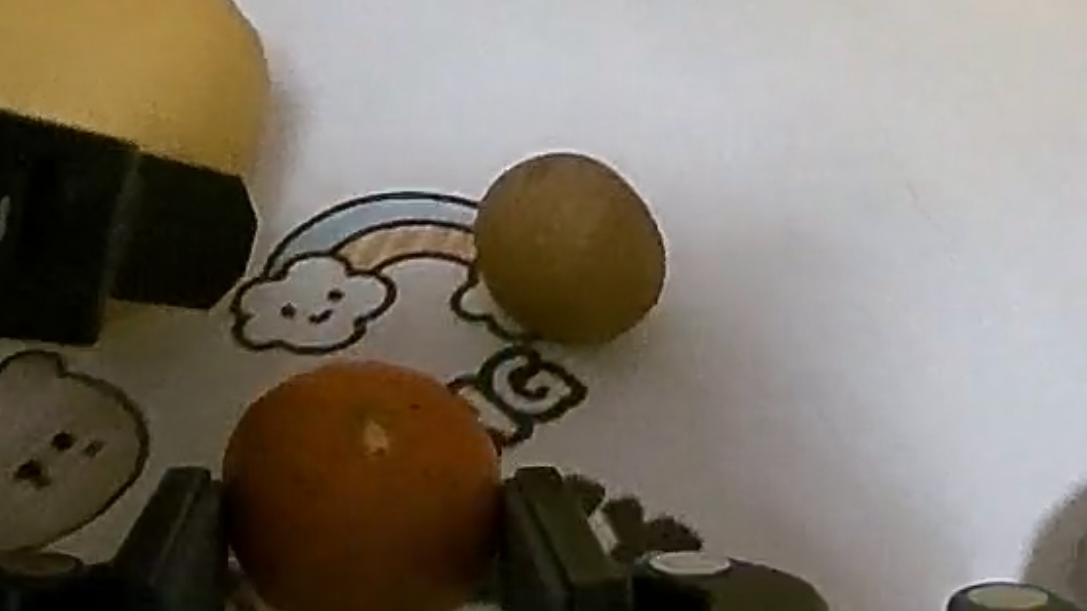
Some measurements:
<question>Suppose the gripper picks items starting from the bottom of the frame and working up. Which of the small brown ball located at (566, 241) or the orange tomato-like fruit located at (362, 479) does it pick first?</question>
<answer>The orange tomato-like fruit</answer>
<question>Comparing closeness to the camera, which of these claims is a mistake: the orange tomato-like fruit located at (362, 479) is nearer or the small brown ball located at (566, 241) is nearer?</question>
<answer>The small brown ball is nearer</answer>
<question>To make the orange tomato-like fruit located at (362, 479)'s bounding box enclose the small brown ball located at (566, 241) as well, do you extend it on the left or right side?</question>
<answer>Right</answer>
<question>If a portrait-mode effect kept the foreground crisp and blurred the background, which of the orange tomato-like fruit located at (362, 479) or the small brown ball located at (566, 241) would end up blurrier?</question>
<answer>The small brown ball</answer>
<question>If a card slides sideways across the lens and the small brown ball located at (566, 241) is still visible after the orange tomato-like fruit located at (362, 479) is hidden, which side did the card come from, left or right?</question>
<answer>Left</answer>
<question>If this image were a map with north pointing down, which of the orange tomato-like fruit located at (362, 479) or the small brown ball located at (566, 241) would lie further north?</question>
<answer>The orange tomato-like fruit</answer>
